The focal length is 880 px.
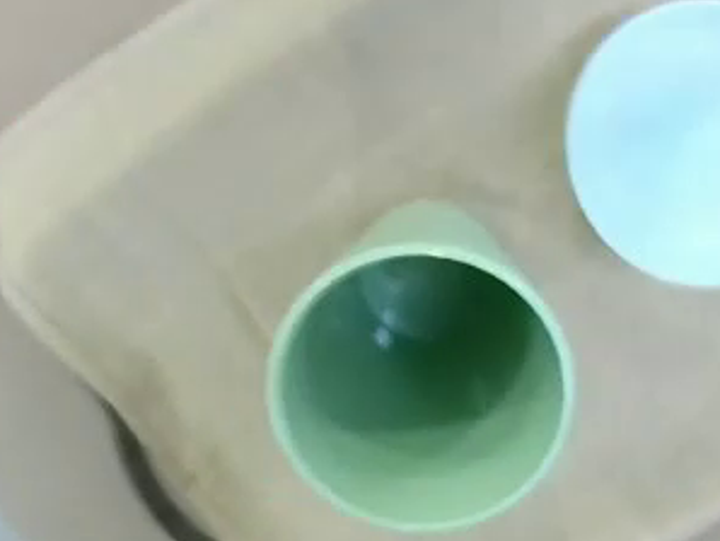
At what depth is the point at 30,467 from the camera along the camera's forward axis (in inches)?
17.82

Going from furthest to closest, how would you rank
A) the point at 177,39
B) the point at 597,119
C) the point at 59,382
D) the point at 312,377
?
1. the point at 59,382
2. the point at 177,39
3. the point at 597,119
4. the point at 312,377

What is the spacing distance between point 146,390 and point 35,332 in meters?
0.063

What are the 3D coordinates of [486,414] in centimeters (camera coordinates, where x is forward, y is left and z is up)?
(31.8, -4.7, -5.2)

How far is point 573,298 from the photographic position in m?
0.400

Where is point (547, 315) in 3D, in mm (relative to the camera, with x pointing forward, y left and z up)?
(244, -53, -12)

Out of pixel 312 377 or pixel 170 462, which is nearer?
pixel 312 377

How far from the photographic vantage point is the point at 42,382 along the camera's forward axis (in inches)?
17.32

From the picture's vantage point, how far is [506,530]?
0.425m

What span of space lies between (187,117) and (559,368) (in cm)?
21.7

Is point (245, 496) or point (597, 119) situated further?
point (245, 496)

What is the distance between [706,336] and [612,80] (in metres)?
0.142

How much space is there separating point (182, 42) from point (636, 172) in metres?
0.210

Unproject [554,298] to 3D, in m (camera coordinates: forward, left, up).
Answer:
(0.400, -0.090, -0.012)

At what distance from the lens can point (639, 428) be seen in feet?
1.341

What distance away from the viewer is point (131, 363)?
423mm

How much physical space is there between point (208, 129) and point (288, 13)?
0.207 feet

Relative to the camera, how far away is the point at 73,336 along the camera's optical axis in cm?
42.2

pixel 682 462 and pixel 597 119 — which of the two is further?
pixel 682 462

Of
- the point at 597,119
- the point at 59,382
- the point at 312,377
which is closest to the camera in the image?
the point at 312,377

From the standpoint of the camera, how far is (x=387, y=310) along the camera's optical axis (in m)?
0.405

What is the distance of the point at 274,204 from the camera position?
40.1 cm

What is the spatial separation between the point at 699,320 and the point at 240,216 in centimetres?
22.1
